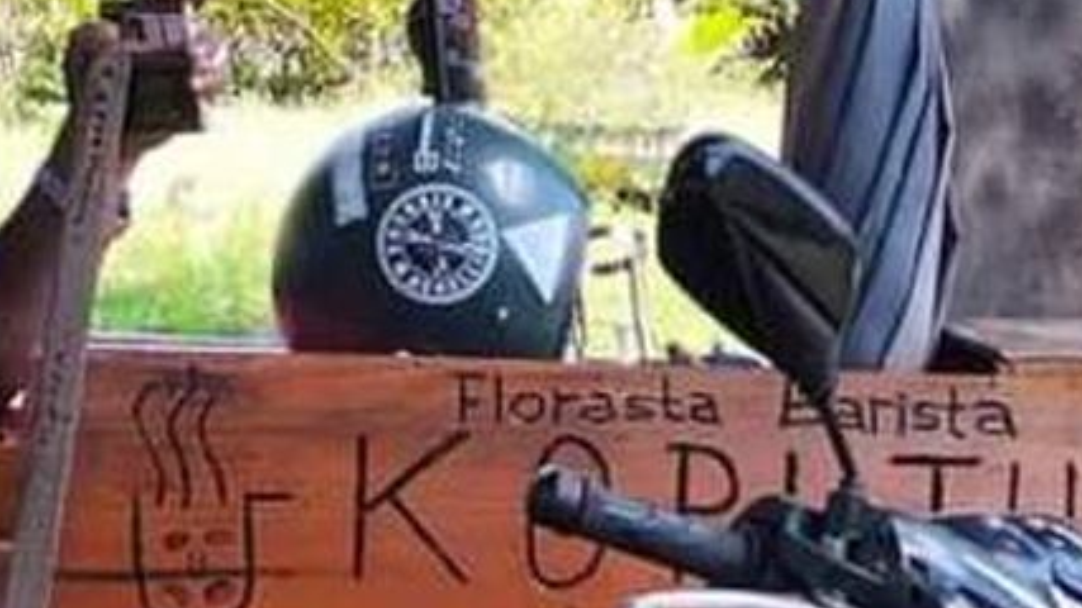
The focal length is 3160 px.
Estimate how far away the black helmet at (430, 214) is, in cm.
301.6
